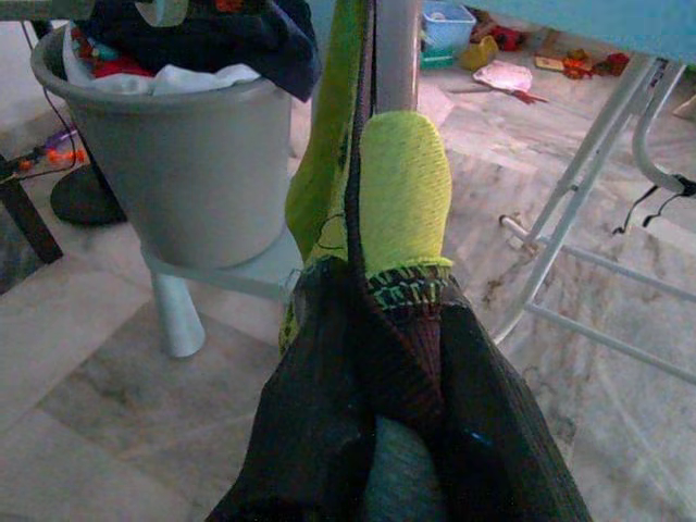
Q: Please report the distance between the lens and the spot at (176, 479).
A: 75.6 centimetres.
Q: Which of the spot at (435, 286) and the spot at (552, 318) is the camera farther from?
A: The spot at (552, 318).
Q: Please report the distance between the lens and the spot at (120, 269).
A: 107.3 centimetres.
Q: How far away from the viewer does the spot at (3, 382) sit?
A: 86.0 centimetres.
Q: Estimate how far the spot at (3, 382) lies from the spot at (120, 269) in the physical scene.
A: 32.5 centimetres.
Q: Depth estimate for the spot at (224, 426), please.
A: 82.0 centimetres.
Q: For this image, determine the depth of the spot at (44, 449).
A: 78.1 centimetres.
